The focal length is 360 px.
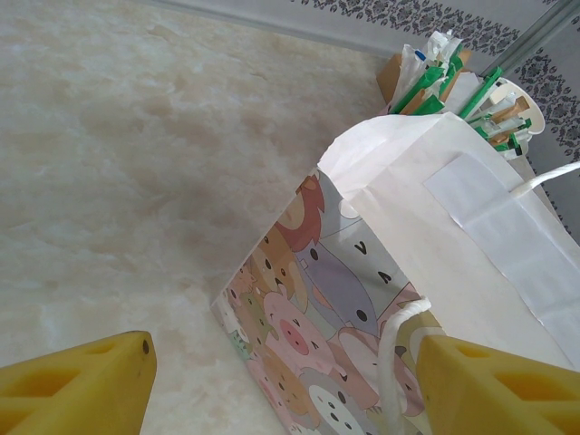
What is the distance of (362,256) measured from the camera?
5.98 inches

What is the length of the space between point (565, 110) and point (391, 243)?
739mm

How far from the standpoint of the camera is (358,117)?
60.6 cm

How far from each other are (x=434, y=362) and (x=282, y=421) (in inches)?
11.76

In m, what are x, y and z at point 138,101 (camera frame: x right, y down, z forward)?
(-0.187, -0.152, 0.453)

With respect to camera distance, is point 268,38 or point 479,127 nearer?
point 479,127

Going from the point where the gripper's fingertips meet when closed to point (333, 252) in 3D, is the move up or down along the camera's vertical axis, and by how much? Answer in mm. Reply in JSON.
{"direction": "up", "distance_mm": 20}

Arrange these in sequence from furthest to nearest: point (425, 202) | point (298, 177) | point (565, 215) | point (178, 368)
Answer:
1. point (565, 215)
2. point (298, 177)
3. point (178, 368)
4. point (425, 202)

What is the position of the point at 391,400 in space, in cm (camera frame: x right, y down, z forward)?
(3.0, 5.1, 10.0)

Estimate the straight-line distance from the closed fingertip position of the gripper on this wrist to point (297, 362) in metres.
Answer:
0.163

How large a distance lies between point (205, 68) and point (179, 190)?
0.708ft

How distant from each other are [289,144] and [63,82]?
0.295 m

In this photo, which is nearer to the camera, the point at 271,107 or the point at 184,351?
the point at 184,351

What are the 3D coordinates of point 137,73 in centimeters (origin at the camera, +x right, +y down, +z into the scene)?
(-19.6, -19.6, 47.3)

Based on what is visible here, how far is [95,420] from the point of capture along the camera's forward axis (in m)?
0.067

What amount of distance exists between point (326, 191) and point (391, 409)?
0.085 metres

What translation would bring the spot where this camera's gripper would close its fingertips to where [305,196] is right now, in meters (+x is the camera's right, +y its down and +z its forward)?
(0.009, -0.046, 0.071)

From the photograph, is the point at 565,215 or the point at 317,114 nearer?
the point at 317,114

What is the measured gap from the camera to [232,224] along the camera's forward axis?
0.427m

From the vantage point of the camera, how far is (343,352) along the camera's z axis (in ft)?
0.631

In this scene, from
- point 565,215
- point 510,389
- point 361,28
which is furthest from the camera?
point 565,215

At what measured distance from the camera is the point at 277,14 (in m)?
0.641

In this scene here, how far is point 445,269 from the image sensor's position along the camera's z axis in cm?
26.3

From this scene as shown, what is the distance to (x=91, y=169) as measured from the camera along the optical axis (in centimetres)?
39.1

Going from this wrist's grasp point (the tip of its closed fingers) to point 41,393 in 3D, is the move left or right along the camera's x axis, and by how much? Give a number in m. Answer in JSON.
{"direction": "left", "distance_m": 0.050}

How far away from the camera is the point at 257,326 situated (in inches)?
10.86

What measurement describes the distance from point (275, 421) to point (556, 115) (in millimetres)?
851
